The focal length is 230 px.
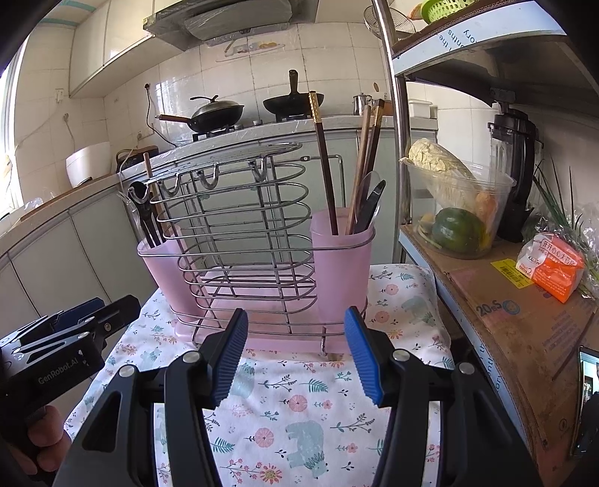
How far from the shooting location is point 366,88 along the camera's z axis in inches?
44.66

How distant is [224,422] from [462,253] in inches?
17.38

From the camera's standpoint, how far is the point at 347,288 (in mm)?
213

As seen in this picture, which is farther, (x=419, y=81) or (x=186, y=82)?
(x=186, y=82)

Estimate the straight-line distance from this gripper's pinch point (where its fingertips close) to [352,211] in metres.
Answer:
0.13

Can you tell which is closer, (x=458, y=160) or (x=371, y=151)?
(x=371, y=151)

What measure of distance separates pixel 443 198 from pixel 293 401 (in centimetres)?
42.6

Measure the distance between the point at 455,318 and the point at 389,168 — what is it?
75.9 centimetres

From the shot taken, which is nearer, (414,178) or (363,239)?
(363,239)

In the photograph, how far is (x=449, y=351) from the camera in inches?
8.66

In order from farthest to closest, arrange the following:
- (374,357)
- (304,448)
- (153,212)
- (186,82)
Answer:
(186,82), (153,212), (304,448), (374,357)

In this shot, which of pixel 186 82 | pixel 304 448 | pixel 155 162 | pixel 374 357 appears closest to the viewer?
pixel 374 357

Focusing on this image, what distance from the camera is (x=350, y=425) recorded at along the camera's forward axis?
18.0 cm

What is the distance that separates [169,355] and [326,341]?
235 millimetres

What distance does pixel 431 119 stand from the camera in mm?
742

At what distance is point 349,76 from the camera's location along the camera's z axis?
3.609ft

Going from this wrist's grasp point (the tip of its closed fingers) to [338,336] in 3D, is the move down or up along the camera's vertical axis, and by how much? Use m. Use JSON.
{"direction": "down", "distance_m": 0.056}

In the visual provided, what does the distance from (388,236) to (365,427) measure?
970mm

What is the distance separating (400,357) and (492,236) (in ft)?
1.34

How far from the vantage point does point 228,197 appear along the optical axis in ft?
3.08

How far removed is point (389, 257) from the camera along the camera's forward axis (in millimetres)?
1098

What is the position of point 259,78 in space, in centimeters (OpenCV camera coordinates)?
(-23.9, -109.4, 111.2)

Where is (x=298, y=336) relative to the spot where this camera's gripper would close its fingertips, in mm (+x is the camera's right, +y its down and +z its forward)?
(-1, 59, 129)

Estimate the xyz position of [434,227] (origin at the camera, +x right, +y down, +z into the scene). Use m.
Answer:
(0.254, -0.050, 0.377)

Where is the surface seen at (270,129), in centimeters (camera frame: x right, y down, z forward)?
(-10.9, -48.3, 79.8)

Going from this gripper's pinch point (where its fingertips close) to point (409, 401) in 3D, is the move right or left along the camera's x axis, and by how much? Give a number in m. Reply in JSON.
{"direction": "right", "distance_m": 0.033}

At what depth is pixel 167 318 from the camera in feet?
1.14
